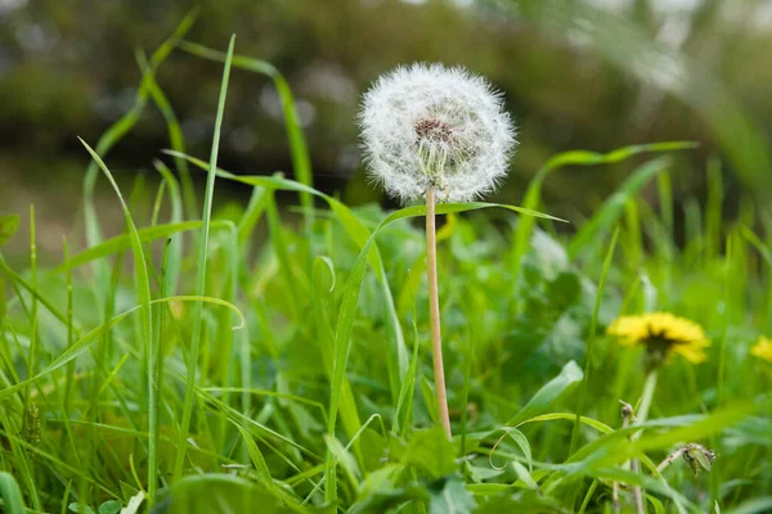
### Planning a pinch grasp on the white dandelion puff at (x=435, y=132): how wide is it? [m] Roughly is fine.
0.04 metres wide.

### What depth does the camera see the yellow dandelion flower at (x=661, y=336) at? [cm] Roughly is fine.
The yellow dandelion flower at (x=661, y=336) sits about 41 centimetres away.

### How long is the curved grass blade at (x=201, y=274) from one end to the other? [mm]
Somewhere around 122 millimetres.

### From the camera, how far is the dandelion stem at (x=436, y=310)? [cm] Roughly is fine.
Looks like 29 centimetres.

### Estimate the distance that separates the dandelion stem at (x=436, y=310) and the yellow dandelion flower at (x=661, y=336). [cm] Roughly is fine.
Roughly 15 centimetres.

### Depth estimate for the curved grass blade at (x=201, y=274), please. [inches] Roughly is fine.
It's roughly 12 inches from the lens.

